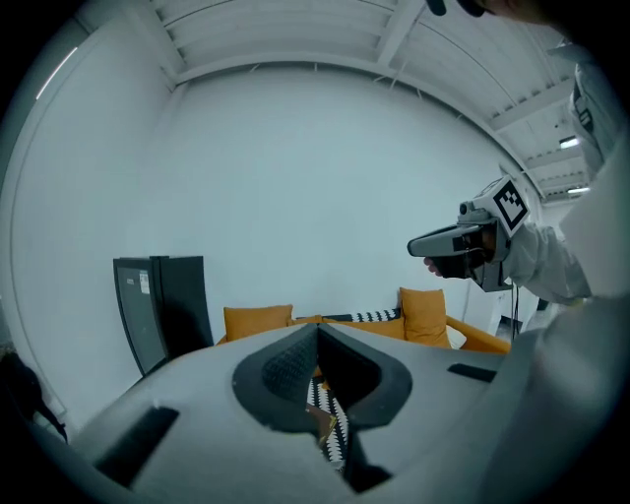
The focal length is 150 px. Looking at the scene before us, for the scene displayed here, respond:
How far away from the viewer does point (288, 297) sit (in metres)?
0.861

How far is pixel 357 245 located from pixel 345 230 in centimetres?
12.0

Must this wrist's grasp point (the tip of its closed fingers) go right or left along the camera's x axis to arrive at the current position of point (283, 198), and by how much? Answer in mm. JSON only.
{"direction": "left", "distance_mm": 194}

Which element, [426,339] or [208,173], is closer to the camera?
[426,339]

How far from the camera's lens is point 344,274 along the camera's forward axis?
0.882 metres

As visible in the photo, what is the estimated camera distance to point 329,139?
0.842 meters

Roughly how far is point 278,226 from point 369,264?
60.0cm

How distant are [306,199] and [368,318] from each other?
0.806m

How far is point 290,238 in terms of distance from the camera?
0.850 meters

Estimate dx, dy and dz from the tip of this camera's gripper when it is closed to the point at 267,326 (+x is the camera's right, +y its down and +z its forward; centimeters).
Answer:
(-25.6, 33.2, 58.4)

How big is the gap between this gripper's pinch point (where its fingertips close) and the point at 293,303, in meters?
0.811

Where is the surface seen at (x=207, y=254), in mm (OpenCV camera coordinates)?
(-678, 20, 809)

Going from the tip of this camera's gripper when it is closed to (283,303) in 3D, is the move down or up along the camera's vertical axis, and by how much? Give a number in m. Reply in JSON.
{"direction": "down", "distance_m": 0.264}

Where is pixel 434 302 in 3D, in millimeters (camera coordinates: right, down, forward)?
(772, 334, 784)

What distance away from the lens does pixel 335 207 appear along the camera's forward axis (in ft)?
2.830

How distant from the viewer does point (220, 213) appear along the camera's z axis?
80.6cm

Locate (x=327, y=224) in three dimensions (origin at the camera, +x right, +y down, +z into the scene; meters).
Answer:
(0.069, -0.156, 0.863)

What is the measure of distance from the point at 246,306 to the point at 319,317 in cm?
45.6

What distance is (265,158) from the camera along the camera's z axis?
0.816 m

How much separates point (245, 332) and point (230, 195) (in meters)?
0.787

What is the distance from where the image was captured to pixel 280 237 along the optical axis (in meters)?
0.845

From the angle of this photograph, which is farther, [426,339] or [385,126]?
[385,126]

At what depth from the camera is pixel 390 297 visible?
35.94 inches

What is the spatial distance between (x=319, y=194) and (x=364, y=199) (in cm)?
28.5
